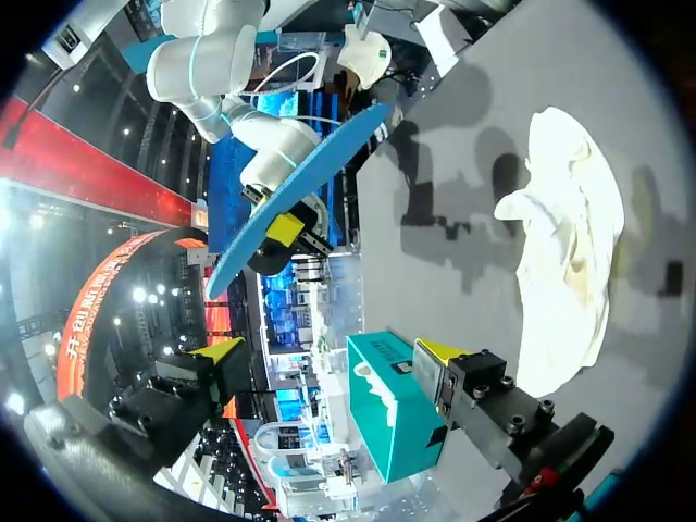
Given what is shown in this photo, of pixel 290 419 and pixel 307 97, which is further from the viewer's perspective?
pixel 290 419

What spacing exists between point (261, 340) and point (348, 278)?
4059 mm

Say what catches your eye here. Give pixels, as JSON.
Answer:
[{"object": "sneaker", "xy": [566, 273]}]

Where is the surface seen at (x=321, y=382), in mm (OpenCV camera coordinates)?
(-494, 3101, 5270)

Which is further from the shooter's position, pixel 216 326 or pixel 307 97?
pixel 216 326

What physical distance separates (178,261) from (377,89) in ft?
21.075

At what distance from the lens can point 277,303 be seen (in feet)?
22.595

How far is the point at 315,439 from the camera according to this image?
4392 mm

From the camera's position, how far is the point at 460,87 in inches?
11.36

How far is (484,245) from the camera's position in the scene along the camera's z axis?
31.9cm

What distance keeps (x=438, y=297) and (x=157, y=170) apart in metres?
6.759

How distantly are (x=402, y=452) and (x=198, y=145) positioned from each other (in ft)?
28.224

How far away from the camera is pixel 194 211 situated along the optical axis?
5683 millimetres

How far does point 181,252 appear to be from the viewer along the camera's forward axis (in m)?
5.595

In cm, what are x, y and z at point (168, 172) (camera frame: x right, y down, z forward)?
(-481.3, -245.2, 473.0)

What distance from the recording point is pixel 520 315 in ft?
0.806

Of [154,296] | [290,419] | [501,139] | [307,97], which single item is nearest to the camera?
[501,139]

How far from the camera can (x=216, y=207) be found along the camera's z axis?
2.010 m
